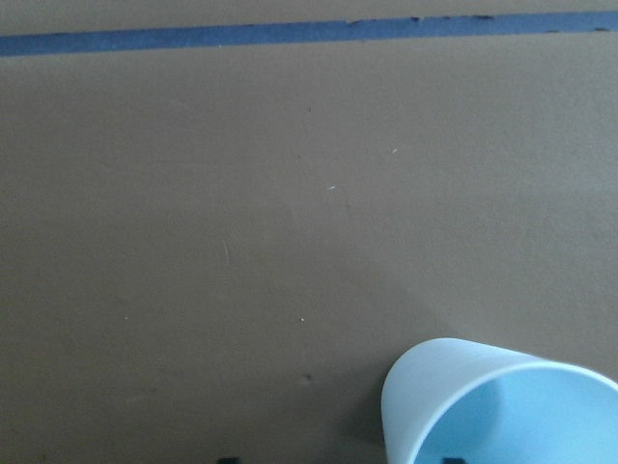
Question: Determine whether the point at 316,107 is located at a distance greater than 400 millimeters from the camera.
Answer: Nope

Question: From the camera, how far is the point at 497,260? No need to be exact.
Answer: 207 millimeters

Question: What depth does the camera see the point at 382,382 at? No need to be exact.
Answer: 204 millimeters

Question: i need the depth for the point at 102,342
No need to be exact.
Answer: 202 millimeters

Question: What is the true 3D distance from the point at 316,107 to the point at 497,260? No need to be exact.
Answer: 110 millimeters

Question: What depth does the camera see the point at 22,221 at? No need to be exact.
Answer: 203 millimeters

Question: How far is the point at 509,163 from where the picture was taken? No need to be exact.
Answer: 210 millimeters

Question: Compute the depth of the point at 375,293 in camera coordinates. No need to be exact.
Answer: 206 millimeters

